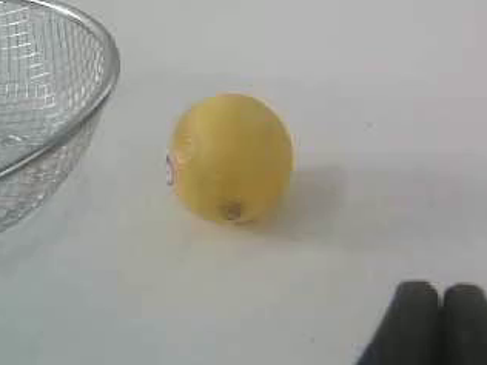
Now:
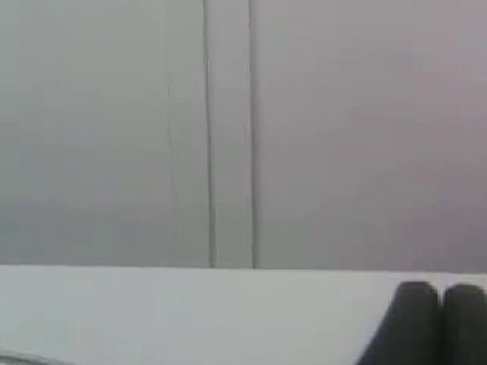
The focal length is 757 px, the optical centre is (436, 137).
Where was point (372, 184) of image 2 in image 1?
out of view
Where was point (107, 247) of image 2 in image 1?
out of view
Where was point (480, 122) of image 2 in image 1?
out of view
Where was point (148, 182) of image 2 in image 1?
out of view
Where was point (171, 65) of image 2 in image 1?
out of view
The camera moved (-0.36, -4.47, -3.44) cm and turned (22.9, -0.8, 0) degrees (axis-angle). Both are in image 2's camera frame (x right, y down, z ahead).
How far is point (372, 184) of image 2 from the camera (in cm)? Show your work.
In image 1: out of view, so can't triangulate
Estimated depth ≈ 117.3 cm
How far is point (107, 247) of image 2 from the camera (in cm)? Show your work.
In image 1: out of view, so can't triangulate
Estimated depth ≈ 117.4 cm
